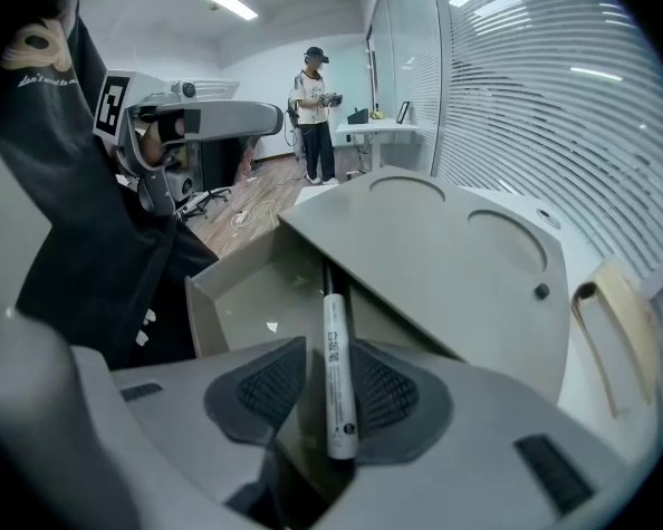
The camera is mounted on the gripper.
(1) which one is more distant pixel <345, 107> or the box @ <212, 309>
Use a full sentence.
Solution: Between pixel <345, 107> and the box @ <212, 309>, the one lying at greater depth is pixel <345, 107>.
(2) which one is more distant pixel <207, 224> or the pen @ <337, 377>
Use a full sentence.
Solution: Between pixel <207, 224> and the pen @ <337, 377>, the one lying at greater depth is pixel <207, 224>.
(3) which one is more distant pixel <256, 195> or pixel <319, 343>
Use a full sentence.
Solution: Between pixel <256, 195> and pixel <319, 343>, the one lying at greater depth is pixel <256, 195>.
